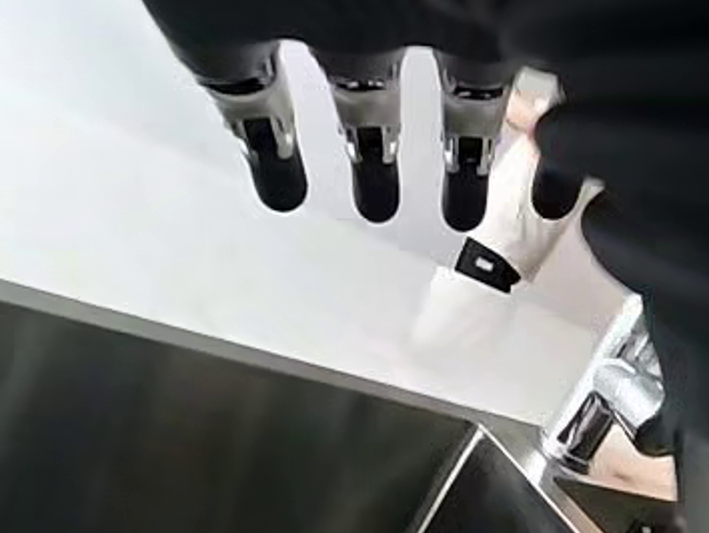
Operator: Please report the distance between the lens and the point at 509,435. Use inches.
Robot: 16 in
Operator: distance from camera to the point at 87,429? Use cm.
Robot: 32 cm
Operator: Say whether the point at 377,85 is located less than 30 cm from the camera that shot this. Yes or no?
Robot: yes
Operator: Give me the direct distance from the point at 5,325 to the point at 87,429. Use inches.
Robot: 2 in
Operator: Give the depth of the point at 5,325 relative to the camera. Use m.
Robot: 0.30 m
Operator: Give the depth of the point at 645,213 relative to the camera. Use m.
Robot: 0.05 m
